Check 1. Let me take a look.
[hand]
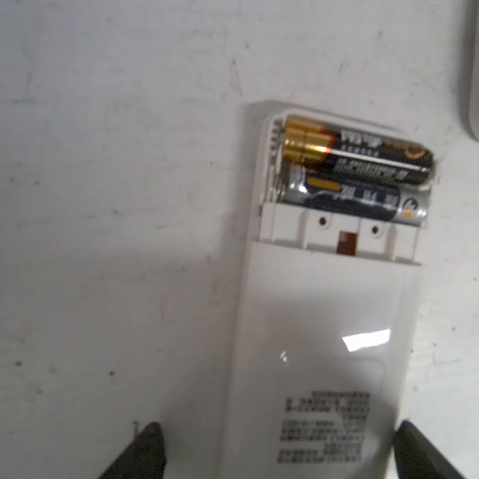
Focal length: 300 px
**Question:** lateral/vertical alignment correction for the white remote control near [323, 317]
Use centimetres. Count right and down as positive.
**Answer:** (+1.4, -3.6)

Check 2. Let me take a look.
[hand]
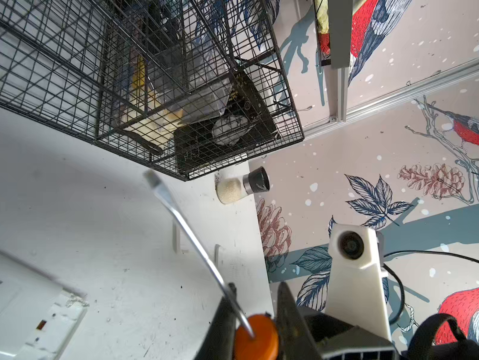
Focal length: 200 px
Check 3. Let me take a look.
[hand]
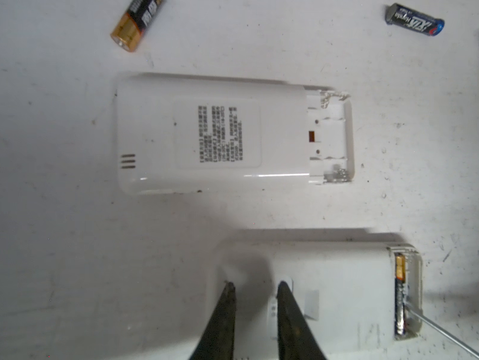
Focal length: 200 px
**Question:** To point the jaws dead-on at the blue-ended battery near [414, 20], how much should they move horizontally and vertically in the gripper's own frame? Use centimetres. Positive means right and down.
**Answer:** (+11.2, -11.4)

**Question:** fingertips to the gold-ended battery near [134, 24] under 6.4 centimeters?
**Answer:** No.

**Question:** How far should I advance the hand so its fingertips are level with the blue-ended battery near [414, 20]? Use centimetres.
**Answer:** 10.6

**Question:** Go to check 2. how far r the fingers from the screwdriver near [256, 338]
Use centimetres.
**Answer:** 2.8

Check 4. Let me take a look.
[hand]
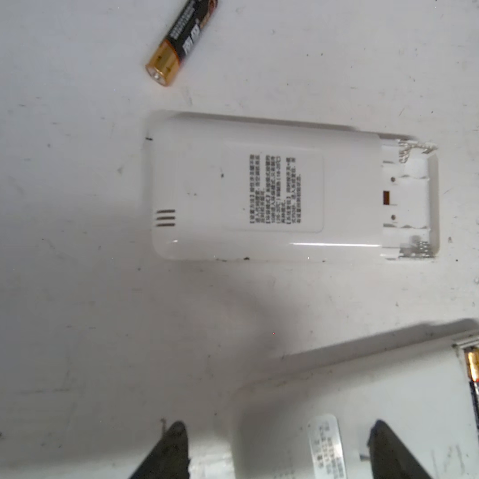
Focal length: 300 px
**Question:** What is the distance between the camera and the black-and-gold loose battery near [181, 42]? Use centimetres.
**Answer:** 12.3

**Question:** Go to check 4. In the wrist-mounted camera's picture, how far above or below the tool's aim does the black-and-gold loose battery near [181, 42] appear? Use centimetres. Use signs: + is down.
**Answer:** -10.7

